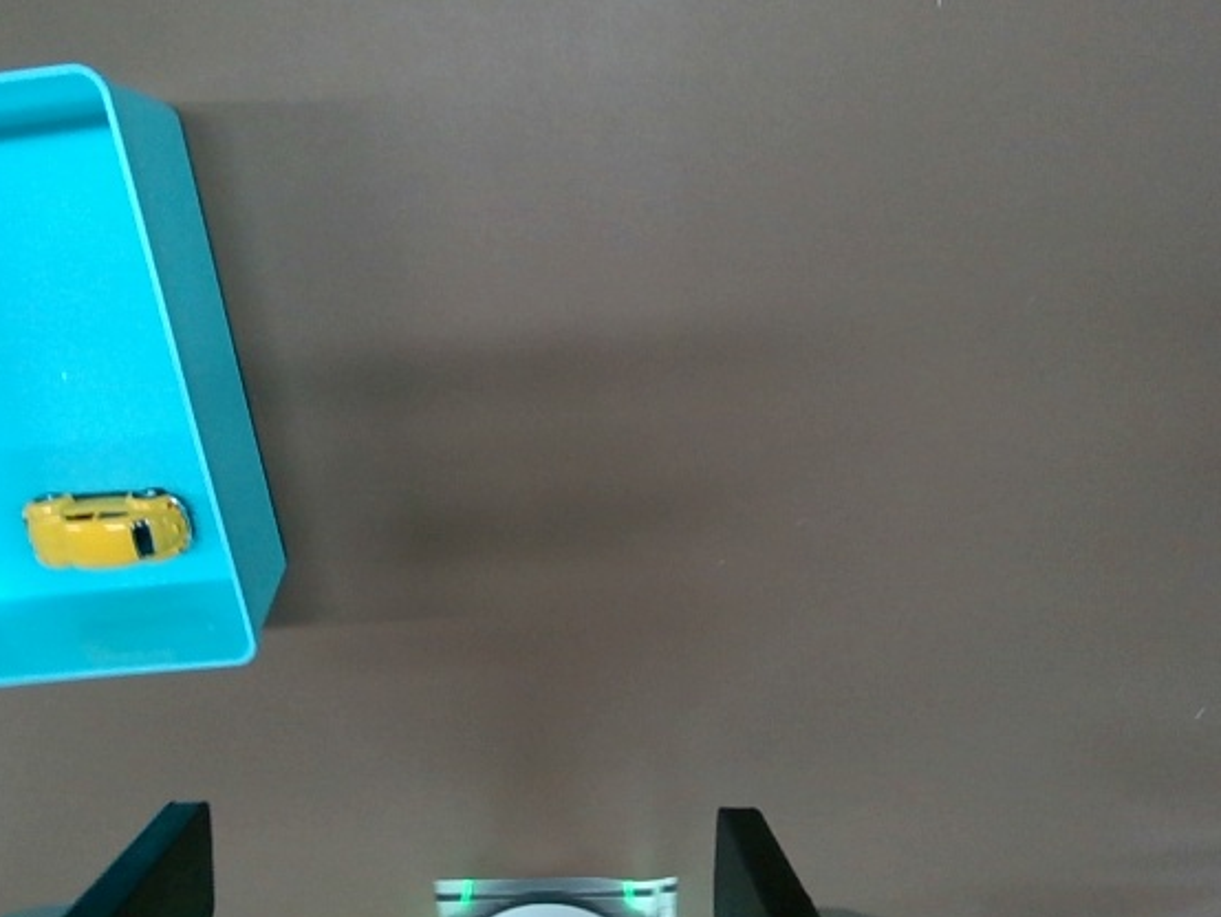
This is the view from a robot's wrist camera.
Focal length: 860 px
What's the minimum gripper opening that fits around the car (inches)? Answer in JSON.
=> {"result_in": 1.9}
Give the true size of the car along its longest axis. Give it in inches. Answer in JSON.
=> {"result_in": 4.0}
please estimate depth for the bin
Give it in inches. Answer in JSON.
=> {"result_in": 19.5}
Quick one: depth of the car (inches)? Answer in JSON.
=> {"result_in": 21.3}
